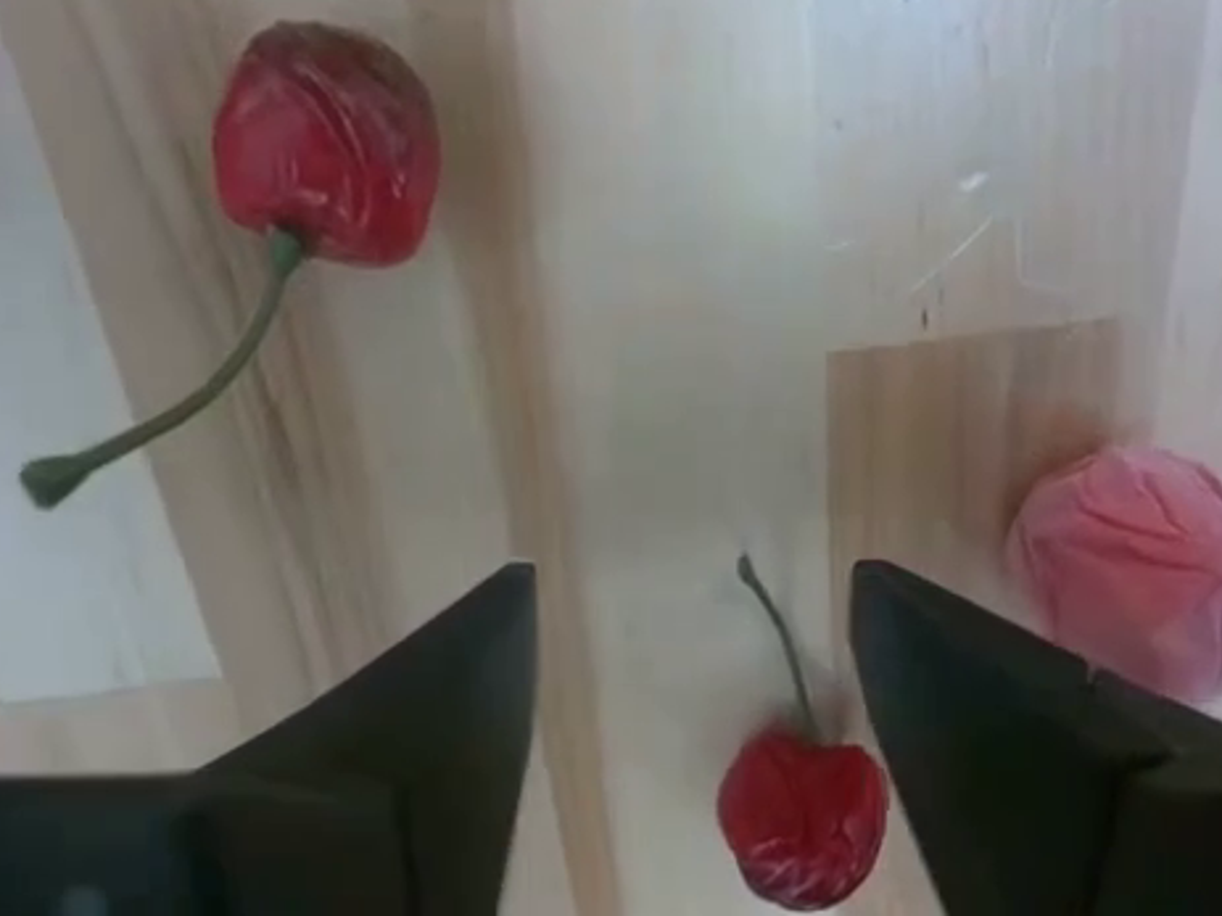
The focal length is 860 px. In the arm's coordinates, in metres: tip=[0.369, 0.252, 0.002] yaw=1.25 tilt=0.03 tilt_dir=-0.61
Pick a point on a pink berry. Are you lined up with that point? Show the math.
Pink berry: at (1165, 574)
Spot straight below the gripper: (692, 562)
Gap right in the picture ≈ 0.053 m
Gap up in the picture ≈ 0.007 m
Picture right, in the arm's axes = (cos(yaw), sin(yaw)) = (cos(1.25), sin(1.25)) = (0.315, 0.949)
Picture up, in the arm's axes = (-sin(yaw), cos(yaw)) = (-0.949, 0.315)
Move = gap right * picture right + gap up * picture up = 0.053 * (0.315, 0.949) + 0.007 * (-0.949, 0.315) = (0.010, 0.053) m
Goal = tip + move = (0.369, 0.252) + (0.010, 0.053) = (0.379, 0.305) m
Length of the move = sqrt(0.010^2 + 0.053^2) = 0.054 m
Lined up (within 0.02 m)? 0.054 >= 0.02, so no
